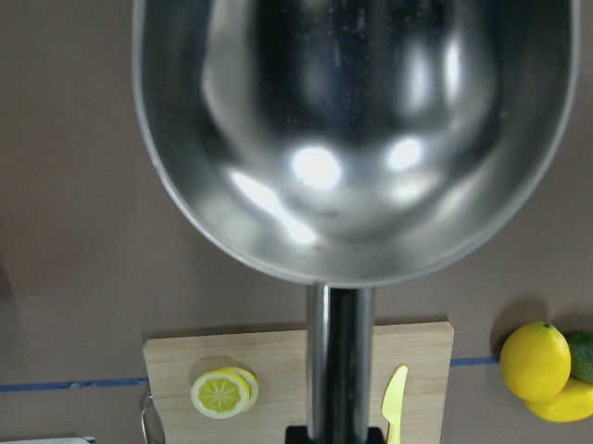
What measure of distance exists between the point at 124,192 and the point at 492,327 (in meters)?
0.41

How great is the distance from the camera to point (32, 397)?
18.93 inches

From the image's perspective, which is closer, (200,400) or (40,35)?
(40,35)

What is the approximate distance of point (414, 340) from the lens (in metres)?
0.46

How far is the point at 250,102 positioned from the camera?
12.2 cm

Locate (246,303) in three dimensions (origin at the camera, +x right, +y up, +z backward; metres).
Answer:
(-0.054, -0.088, -0.450)

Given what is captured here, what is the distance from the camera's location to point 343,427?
0.10m

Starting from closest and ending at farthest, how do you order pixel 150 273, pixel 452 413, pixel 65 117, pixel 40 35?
pixel 40 35, pixel 65 117, pixel 150 273, pixel 452 413

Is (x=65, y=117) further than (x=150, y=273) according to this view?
No

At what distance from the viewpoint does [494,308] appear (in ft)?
1.54

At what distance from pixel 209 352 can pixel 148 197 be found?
175mm

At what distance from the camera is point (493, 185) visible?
4.66 inches

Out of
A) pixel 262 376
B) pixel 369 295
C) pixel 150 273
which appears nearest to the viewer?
pixel 369 295

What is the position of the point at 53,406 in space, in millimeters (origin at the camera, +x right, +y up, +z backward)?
(-279, -213, -487)

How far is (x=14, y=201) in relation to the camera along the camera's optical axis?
0.39m

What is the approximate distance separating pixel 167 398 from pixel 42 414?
0.16 m

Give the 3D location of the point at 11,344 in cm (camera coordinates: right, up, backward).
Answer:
(-30.3, -13.2, -45.2)

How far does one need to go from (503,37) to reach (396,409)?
0.46 metres

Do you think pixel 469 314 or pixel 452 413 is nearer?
pixel 469 314

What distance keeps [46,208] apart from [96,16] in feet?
0.58

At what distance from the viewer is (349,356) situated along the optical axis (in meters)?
0.10

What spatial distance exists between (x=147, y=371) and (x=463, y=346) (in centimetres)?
34.9

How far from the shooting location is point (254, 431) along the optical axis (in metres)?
0.49
